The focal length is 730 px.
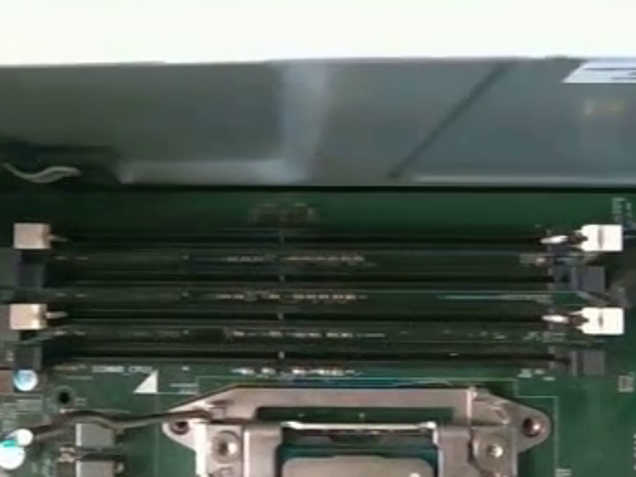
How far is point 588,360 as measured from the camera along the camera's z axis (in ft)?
0.594

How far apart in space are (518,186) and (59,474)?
14.6 cm

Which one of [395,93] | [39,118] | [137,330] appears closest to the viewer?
[395,93]

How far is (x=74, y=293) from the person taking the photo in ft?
0.628

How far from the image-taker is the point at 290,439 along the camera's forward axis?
0.625 ft

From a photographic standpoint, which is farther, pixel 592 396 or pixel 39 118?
pixel 592 396

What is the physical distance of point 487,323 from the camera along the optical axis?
0.646 ft

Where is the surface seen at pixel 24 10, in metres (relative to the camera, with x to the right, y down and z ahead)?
(-0.021, -0.016, 0.050)

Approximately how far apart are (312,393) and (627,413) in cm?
8.4

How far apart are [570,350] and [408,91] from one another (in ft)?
0.363

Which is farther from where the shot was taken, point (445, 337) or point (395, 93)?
point (445, 337)

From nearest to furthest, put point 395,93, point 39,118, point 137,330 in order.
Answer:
1. point 395,93
2. point 39,118
3. point 137,330

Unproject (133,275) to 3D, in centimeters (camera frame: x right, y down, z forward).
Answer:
(-5.0, 1.0, 19.5)

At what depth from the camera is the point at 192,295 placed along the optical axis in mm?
195

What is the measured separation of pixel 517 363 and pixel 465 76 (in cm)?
11.7

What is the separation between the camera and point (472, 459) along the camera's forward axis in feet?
0.628

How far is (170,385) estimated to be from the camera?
19.4 centimetres

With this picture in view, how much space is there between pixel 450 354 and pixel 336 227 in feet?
0.149

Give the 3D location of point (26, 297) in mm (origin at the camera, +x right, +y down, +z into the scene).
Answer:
(-78, 16, 189)

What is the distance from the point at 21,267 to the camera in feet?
0.588

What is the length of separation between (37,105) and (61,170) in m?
0.047

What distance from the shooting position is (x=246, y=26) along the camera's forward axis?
51mm
